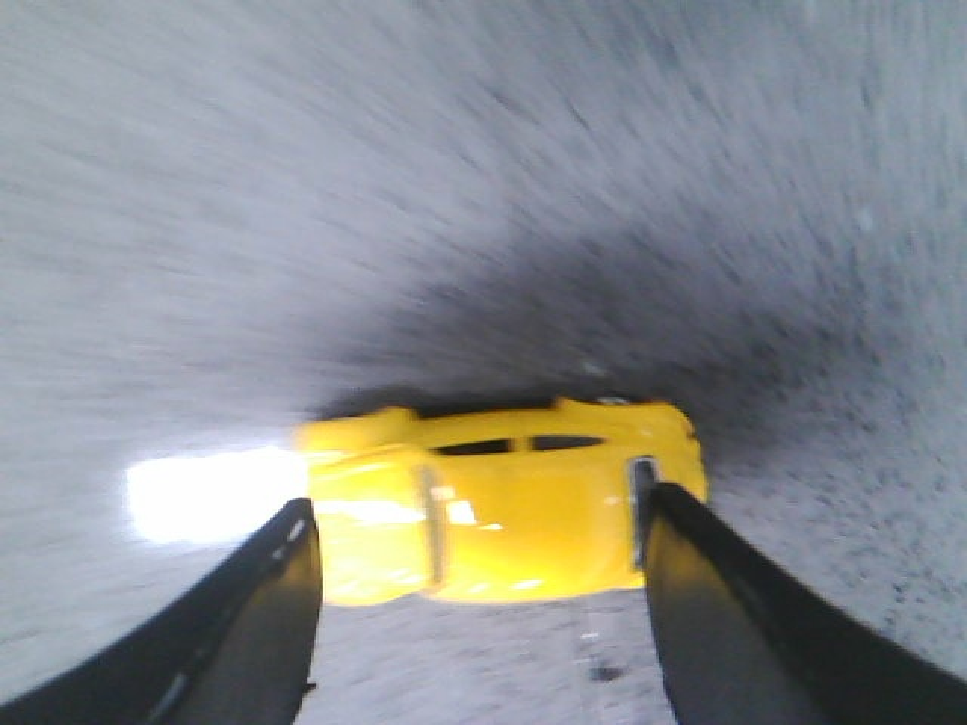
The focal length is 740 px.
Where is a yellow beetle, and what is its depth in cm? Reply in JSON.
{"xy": [505, 505], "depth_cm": 16.8}
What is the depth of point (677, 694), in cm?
10.2
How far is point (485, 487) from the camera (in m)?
0.168
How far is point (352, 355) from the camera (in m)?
0.204
